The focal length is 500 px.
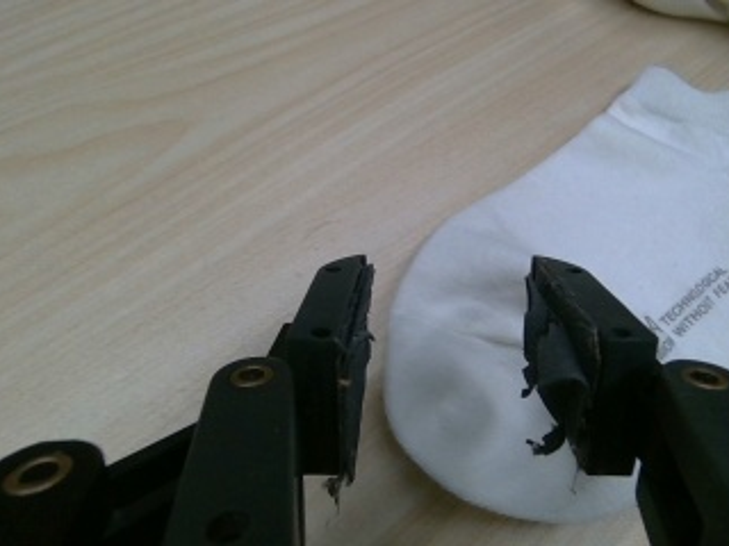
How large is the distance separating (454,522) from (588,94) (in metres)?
0.156

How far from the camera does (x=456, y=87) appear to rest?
0.179 m

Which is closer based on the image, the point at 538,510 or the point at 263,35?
the point at 538,510

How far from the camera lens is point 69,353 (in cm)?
12.7

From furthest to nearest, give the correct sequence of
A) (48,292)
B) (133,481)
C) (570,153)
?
1. (570,153)
2. (48,292)
3. (133,481)

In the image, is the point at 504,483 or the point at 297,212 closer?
the point at 504,483

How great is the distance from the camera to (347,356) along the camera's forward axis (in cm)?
7.4

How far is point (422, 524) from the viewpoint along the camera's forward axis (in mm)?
109

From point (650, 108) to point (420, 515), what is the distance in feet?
0.536

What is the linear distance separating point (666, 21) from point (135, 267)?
0.762 ft

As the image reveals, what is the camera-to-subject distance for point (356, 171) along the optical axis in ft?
0.519

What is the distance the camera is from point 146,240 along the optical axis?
14.4 cm

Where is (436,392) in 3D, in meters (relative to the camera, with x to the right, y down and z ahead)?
(0.018, 0.029, 0.121)

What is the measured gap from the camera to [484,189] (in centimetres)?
15.6

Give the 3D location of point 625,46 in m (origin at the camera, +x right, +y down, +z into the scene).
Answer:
(0.108, -0.094, 0.195)

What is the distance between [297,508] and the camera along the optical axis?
0.051 metres

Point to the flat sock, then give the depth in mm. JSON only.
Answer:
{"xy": [654, 283], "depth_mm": 140}
